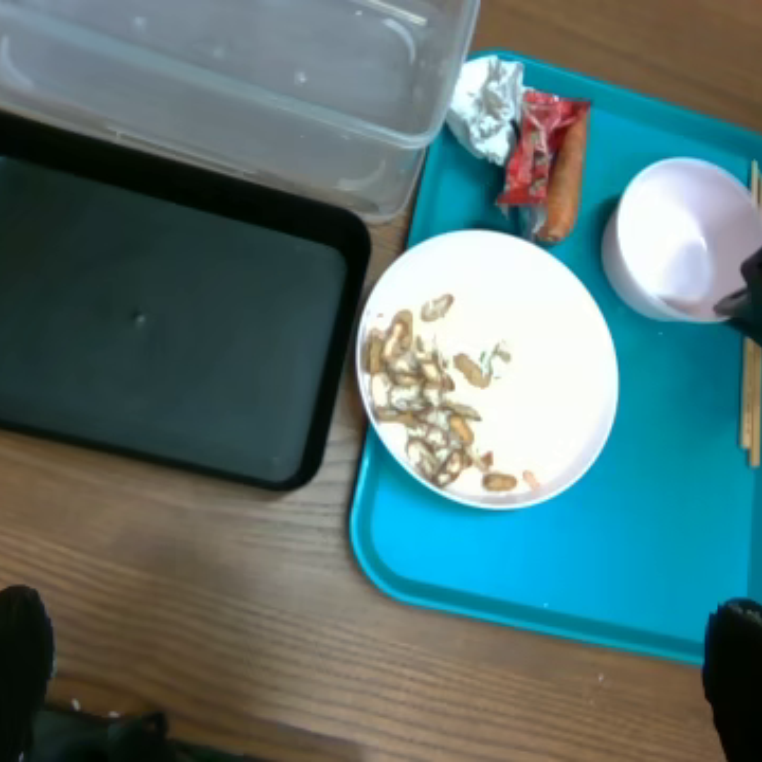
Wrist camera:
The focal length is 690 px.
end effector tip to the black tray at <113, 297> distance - 40 cm.
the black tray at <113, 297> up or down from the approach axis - Down.
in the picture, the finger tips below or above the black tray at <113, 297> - Below.
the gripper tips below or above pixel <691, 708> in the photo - Above.
